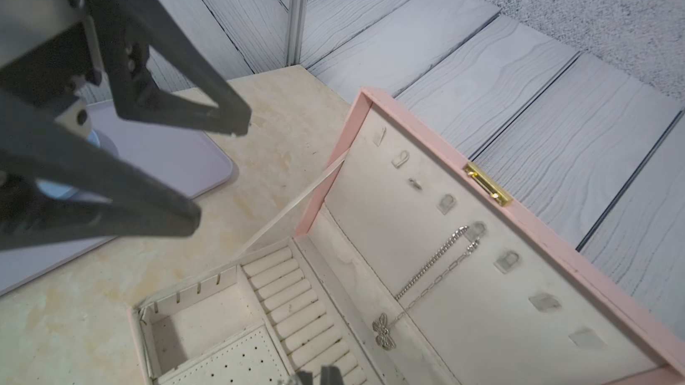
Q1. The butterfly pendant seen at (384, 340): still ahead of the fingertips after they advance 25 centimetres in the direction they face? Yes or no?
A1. no

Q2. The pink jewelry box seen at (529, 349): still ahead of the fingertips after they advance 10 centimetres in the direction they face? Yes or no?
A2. no

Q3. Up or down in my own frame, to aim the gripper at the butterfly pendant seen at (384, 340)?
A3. down

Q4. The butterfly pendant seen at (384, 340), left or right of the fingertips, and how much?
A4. 6.8 centimetres to the right

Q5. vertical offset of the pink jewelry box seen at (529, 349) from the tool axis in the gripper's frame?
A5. 5.8 centimetres down

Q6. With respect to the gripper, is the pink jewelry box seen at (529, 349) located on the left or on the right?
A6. right

